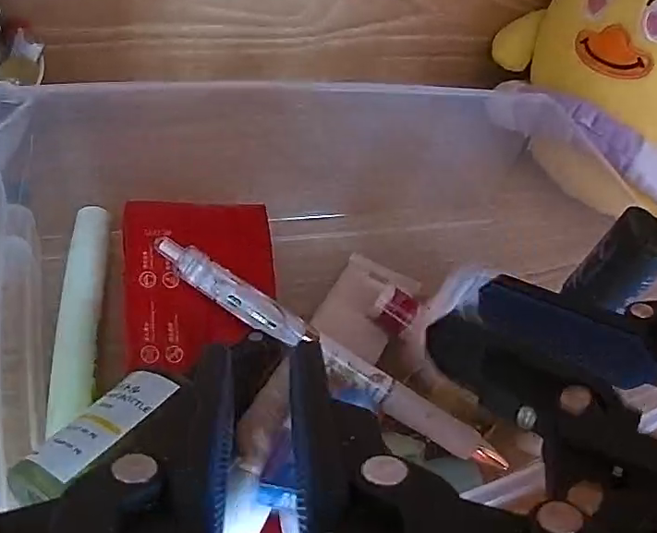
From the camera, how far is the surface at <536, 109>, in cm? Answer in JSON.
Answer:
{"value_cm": 25.8}
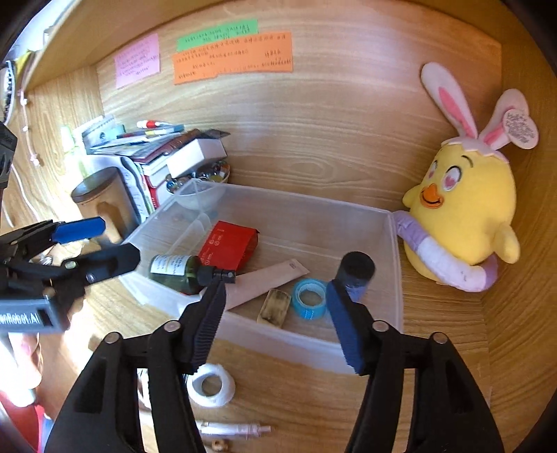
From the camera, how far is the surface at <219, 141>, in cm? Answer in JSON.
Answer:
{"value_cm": 33.2}
